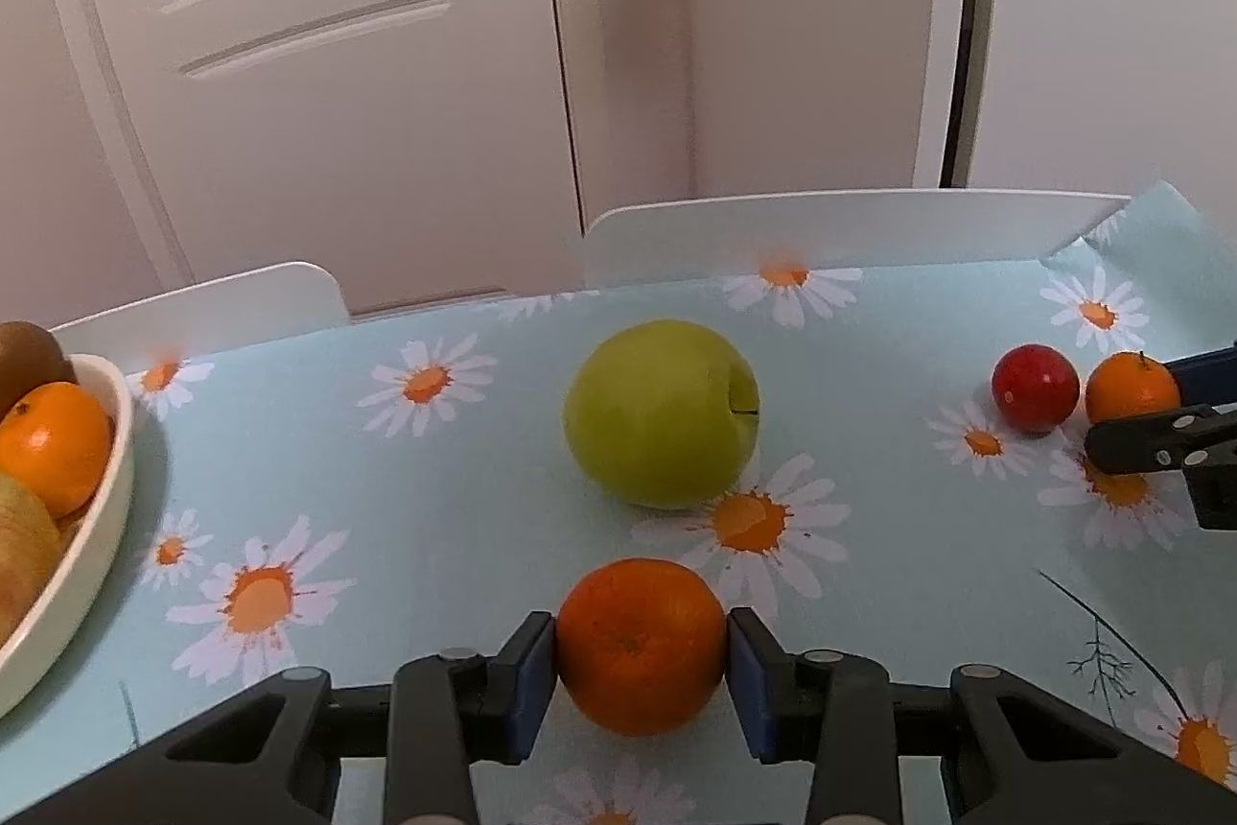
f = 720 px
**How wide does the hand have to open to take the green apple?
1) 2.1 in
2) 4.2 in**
1

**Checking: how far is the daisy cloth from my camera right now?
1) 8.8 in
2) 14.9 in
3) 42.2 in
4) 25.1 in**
1

